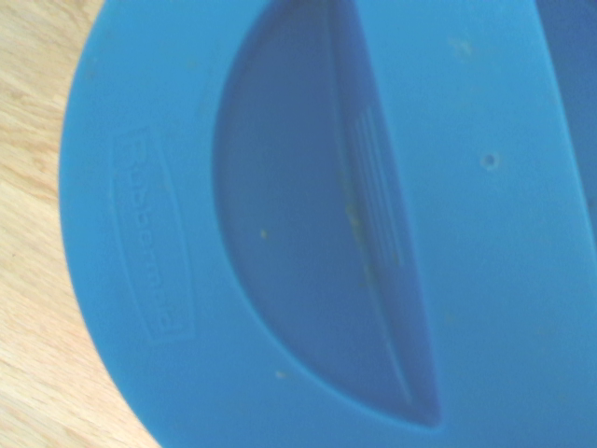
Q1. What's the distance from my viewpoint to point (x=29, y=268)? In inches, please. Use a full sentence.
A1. The estimated depth of point (x=29, y=268) from the camera is 13.0 inches.

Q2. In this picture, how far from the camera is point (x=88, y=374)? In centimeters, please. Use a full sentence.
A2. In this image, the depth of point (x=88, y=374) is roughly 32.6 centimeters.

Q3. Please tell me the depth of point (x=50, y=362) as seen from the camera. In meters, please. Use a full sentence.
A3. From where the picture was taken, point (x=50, y=362) is about 0.326 meters away.

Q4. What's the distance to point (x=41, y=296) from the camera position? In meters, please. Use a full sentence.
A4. Point (x=41, y=296) sits 0.329 meters from the camera.

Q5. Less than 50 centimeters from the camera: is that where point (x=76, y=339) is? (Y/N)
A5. Y

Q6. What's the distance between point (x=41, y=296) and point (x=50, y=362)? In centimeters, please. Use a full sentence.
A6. The vector from point (x=41, y=296) to point (x=50, y=362) has a length of 3.8 centimeters.

